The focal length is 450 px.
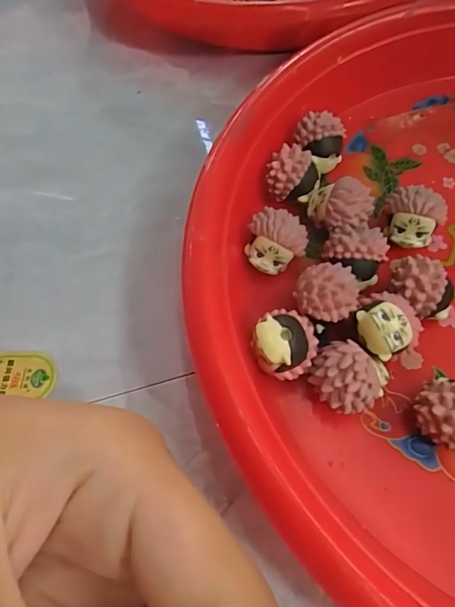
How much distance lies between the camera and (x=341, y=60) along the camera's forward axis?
0.177m

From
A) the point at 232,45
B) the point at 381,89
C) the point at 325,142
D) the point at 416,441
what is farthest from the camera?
the point at 232,45

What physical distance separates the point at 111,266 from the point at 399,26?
0.498ft

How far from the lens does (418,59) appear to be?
19.2 centimetres

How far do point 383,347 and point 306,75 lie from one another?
0.358 feet

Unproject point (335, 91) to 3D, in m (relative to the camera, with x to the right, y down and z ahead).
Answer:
(0.043, -0.085, 0.181)

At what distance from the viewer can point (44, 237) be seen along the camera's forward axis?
17.4 centimetres

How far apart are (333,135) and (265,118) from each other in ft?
0.084

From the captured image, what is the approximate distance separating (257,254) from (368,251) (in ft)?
0.114

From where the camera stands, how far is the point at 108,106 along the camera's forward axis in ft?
0.694

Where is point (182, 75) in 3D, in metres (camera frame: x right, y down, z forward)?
(-0.021, -0.108, 0.214)

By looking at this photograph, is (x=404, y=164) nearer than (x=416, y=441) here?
No

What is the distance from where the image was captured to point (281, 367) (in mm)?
129

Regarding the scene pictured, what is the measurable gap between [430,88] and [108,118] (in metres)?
0.144

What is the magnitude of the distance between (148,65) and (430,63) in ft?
0.425

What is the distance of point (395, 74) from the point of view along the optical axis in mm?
191

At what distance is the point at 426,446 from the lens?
12.7cm

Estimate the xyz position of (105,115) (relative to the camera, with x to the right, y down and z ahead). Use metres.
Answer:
(-0.057, -0.087, 0.208)

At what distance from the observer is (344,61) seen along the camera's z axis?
0.178m

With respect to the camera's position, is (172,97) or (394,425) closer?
(394,425)

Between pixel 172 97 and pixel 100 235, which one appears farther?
pixel 172 97

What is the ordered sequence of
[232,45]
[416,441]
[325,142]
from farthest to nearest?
[232,45] > [325,142] > [416,441]

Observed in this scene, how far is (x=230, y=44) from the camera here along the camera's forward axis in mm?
211
